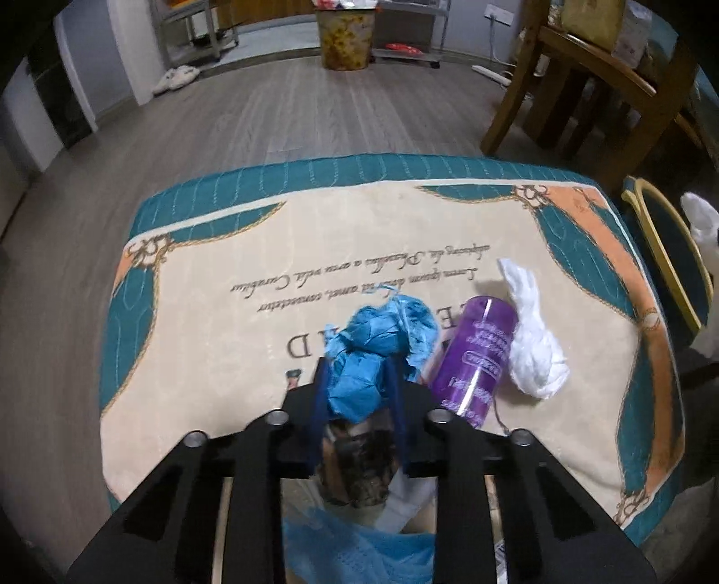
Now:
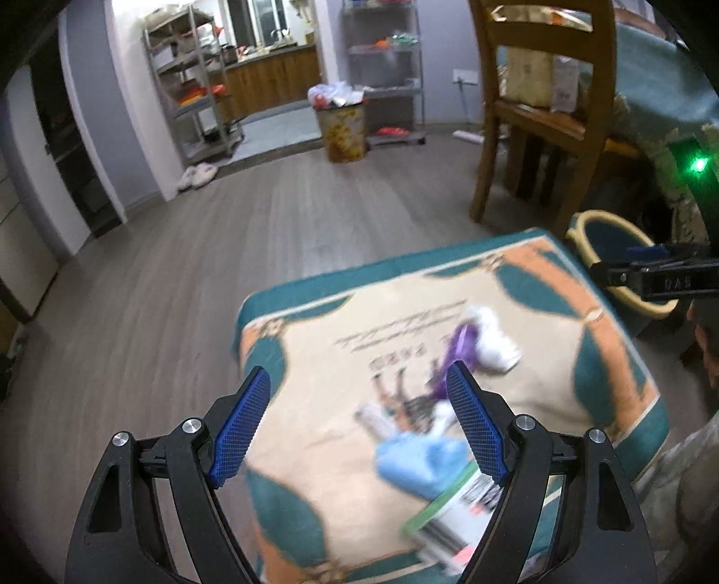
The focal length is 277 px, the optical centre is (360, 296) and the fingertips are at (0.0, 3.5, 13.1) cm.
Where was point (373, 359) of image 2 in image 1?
[298, 333]
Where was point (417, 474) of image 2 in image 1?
out of view
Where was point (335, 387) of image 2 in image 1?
[216, 378]
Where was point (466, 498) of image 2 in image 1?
out of view
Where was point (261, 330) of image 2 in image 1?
[137, 255]
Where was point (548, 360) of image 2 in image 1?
[596, 384]
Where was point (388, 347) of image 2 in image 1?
[331, 313]
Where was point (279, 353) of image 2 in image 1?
[148, 299]
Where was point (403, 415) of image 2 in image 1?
[335, 464]
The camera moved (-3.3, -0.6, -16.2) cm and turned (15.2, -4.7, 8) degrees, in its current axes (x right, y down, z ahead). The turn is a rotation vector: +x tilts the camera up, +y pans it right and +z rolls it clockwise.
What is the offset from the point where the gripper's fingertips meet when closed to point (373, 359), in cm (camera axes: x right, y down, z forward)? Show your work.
In image 1: (298, 333)
Lens distortion: small
With the camera's turn undone = (298, 333) rotated by (-15.2, 4.7, -8) degrees = (329, 419)
Parallax in y = 419 - 359 = 60 px
Pixels from centre = 419 - 296 = 123 px
Depth = (focal length * move down - pixels from centre * move ahead) / parallax = (277 * (-0.6) - 123 * (-16.2)) / 60 = (-166.2 - (-1992.6)) / 60 = 1826.4 / 60 = 30.4 cm
Right of the camera = (x - centre x) * depth / focal length = (373 - 360) * 30.4 / 277 = 1.4 cm
Down from the camera = (y - centre y) * depth / focal length = (359 - 296) * 30.4 / 277 = 6.9 cm
From the fingertips = (right, down, depth) - fingertips = (1.4, 6.9, 30.4) - (0.0, 3.5, 13.1) = (1.4, 3.4, 17.3) cm
Between the fingers? no
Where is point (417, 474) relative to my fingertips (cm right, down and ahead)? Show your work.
In image 1: out of view, so can't triangulate
Depth by eye ≈ 19.3 cm
Right of the camera ≈ 4.8 cm
Down from the camera ≈ 14.8 cm
From the fingertips = (right, down, depth) - fingertips = (4.8, 14.8, 19.3) - (0.0, 3.5, 13.1) = (4.8, 11.3, 6.2) cm
Between the fingers? no
